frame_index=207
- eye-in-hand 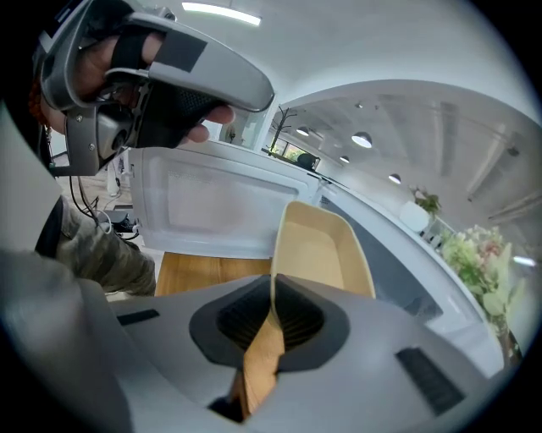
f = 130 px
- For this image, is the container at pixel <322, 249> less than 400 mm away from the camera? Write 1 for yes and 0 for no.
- 1
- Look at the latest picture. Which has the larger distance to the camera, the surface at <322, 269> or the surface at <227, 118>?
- That's the surface at <322, 269>.
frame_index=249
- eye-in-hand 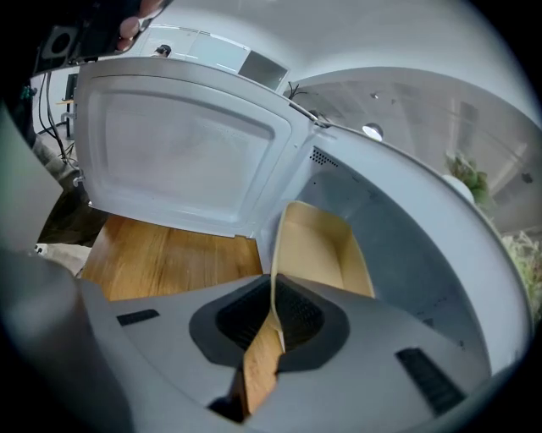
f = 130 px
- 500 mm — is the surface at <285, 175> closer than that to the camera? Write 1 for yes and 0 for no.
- 1
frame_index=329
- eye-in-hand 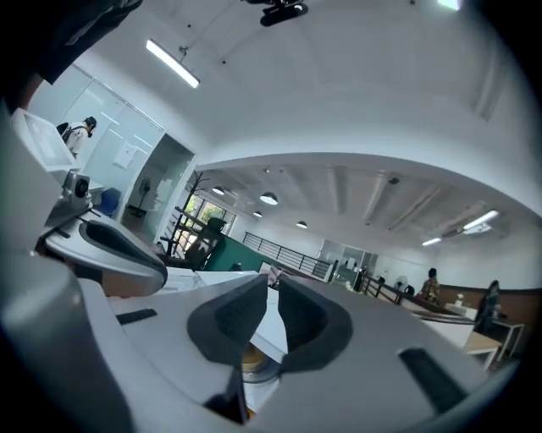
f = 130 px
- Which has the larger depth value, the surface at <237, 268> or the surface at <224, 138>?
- It would be the surface at <224, 138>.
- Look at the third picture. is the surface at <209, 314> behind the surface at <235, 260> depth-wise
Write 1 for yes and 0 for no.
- 0
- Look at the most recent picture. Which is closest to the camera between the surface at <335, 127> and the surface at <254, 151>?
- The surface at <335, 127>, by the look of it.
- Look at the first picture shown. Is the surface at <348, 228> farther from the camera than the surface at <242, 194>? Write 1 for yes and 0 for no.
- 0
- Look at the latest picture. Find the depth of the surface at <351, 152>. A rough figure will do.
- Somewhere near 1045 mm.
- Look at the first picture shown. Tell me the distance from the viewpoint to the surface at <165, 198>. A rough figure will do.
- It's roughly 193 mm from the lens.
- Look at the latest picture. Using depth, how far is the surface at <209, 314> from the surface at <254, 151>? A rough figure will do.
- I'd say 2048 mm.
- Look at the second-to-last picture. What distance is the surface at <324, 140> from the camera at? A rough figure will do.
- Depth: 155 mm.
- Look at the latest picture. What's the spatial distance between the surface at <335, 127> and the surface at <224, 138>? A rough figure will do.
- Straight line: 2513 mm.
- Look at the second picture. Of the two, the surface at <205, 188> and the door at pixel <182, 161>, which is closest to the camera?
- The door at pixel <182, 161>, it seems.
